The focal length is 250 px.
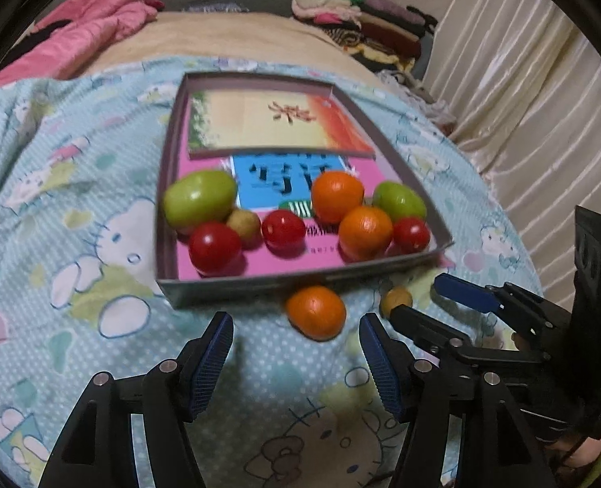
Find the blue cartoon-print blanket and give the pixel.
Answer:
(82,227)

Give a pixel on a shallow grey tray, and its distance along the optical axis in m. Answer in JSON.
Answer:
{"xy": [263, 284], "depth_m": 0.133}

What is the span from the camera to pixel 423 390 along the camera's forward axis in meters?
0.06

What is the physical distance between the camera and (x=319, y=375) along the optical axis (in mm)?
137

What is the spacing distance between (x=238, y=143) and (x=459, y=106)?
1666 millimetres

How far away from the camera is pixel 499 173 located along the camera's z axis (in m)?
1.05

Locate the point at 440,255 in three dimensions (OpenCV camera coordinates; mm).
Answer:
(135, 10, 211)

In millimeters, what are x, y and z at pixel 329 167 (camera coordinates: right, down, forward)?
(29, -76, 238)

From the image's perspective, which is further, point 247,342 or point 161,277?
point 247,342

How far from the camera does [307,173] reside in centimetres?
22.2

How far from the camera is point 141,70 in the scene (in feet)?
0.88

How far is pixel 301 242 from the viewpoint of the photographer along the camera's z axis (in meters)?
0.18

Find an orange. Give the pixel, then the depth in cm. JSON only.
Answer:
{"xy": [316, 312], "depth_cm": 13.7}

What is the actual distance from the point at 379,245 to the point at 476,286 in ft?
0.29

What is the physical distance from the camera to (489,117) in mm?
950

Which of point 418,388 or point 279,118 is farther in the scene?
point 279,118

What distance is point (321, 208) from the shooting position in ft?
0.58

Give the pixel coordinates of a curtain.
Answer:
(544, 98)

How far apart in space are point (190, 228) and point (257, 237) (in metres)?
0.05

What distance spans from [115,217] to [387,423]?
0.24 m
